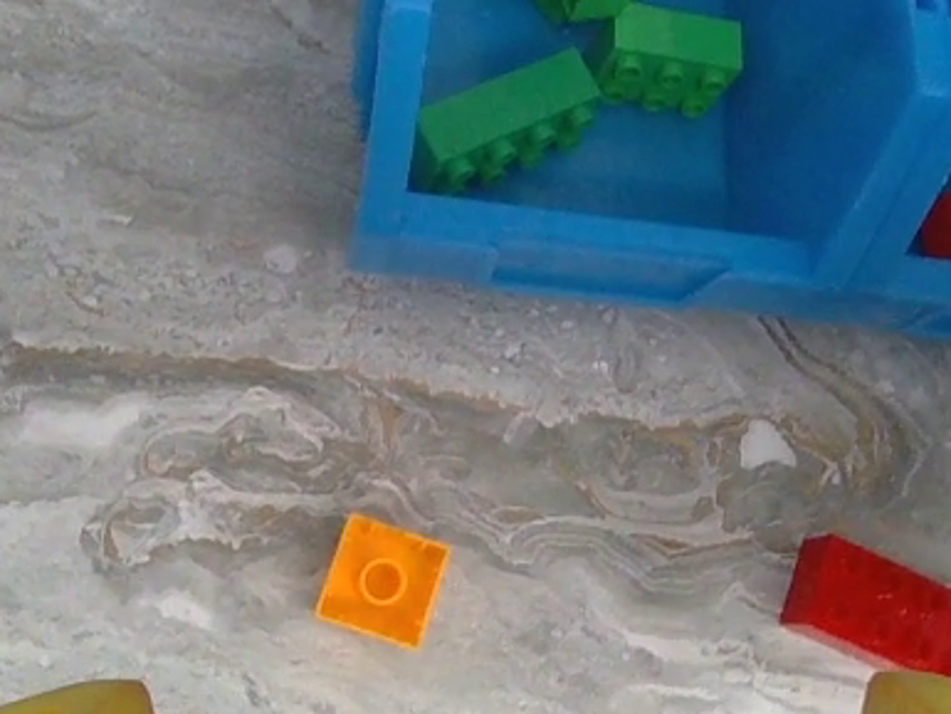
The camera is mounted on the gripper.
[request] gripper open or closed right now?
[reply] Open
[request] Measure the width of the orange lego at (384, 581) from the image. Measure in m. Answer in a sentence.
[reply] From the image, the width of the orange lego at (384, 581) is estimated at 0.033m.
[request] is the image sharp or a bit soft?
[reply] It's a bit soft, with fine detail slightly blurred.
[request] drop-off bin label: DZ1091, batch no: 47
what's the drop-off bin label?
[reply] DZ1091
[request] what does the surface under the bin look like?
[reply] It has a grey marbled pattern with swirling white and brown veins.
[request] Report the depth value at the orange lego at (384, 581). Measure in m. Answer in a sentence.
[reply] Seen from the camera, the orange lego at (384, 581) lies at a depth of 0.285m.
